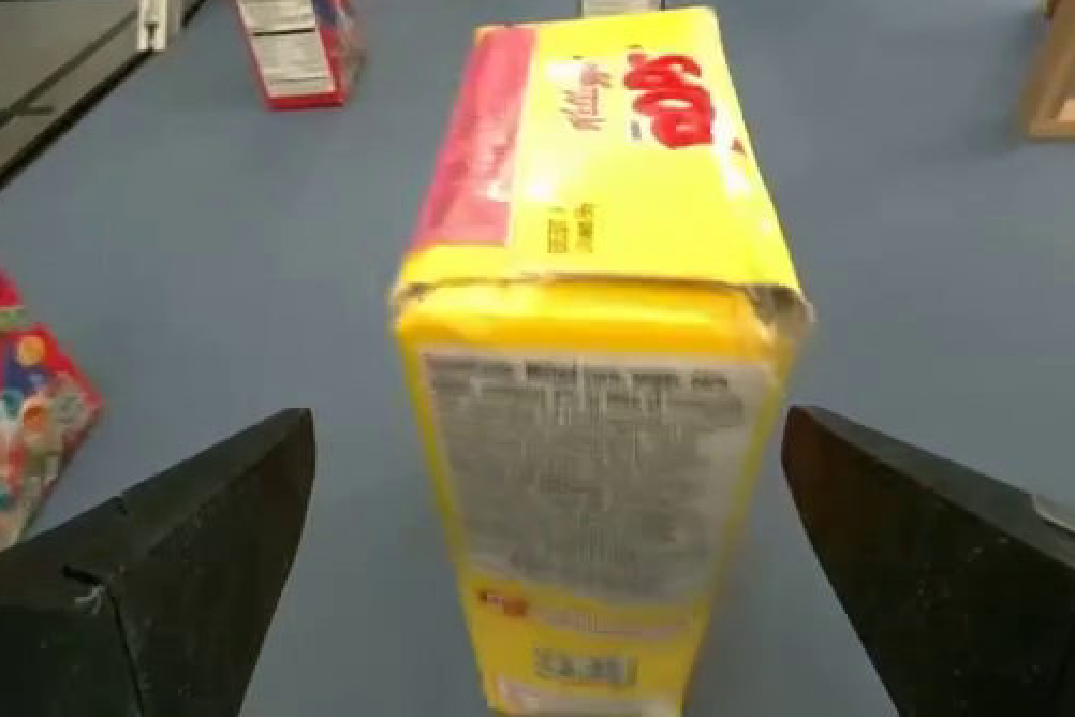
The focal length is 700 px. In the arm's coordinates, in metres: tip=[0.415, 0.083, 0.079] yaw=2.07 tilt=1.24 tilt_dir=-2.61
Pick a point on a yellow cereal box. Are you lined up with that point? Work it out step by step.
Yellow cereal box: pixel (595, 353)
Going straight down, the gripper lands at: (568, 444)
Offset right in the picture ≈ 0.002 m
Offset up in the picture ≈ -0.019 m (measured in the arm's xy plane; from this camera angle, the point appears above the landing spot)
Picture right, in the arm's axes = (cos(yaw), sin(yaw)) = (cos(2.07), sin(2.07)) = (-0.479, 0.878)
Picture up, in the arm's axes = (-sin(yaw), cos(yaw)) = (-0.878, -0.479)
Move = offset right × picture right + offset up × picture up = 0.002 × (-0.479, 0.878) + (-0.019) × (-0.878, -0.479) = (0.016, 0.011) m
New position = tip + move = (0.415, 0.083) + (0.016, 0.011) = (0.431, 0.094) m
Distance to move = √(0.016² + 0.011²) = 0.019 m
Lined up (within 0.02 m)? 0.019 < 0.02, so yes
